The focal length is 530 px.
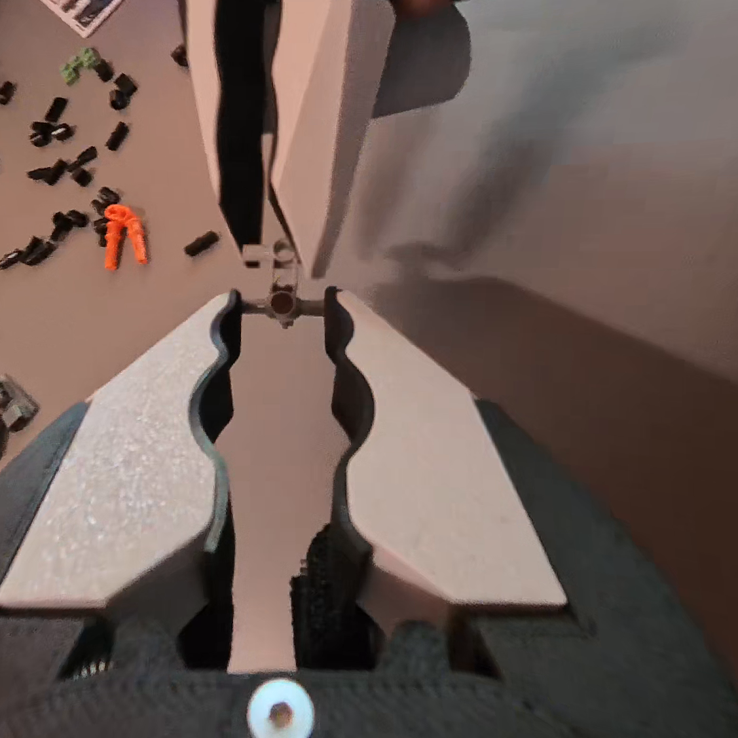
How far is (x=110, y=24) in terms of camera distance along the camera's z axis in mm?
296

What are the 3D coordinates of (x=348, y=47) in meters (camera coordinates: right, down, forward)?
(-0.005, -0.067, 0.107)

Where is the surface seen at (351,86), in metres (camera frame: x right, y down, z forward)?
(-0.005, -0.062, 0.113)

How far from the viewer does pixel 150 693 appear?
49 mm

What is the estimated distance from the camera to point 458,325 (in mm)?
193

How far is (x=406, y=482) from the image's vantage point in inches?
3.17

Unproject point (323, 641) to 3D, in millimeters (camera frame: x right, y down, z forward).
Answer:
(-17, 87, 172)

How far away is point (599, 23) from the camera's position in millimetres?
214

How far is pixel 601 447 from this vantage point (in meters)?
0.173

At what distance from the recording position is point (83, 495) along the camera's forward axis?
2.79 inches

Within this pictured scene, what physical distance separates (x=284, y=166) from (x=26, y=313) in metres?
0.202

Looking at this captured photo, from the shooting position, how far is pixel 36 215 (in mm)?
265

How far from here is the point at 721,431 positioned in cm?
16.7
